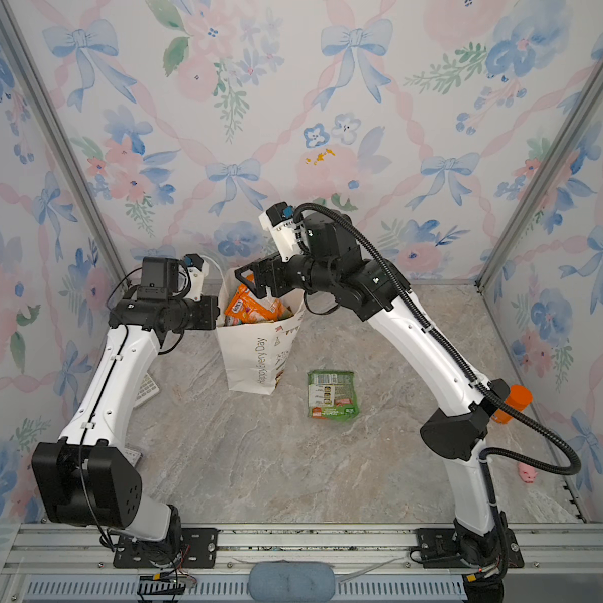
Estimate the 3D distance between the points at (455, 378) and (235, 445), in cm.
56.5
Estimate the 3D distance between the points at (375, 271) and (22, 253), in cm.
71.9
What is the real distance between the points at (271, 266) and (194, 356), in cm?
53.1
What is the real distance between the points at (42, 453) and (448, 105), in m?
1.01
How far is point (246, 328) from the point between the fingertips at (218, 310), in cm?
8.2
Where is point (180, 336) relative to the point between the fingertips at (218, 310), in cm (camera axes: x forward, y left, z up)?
-11.1, 5.4, -5.3
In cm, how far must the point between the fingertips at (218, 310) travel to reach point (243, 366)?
15.3
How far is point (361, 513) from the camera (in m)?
0.80
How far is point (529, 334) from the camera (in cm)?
104.8
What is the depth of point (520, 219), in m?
1.05
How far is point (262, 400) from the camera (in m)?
0.97
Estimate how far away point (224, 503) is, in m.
0.81
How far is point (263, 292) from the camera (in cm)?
63.8
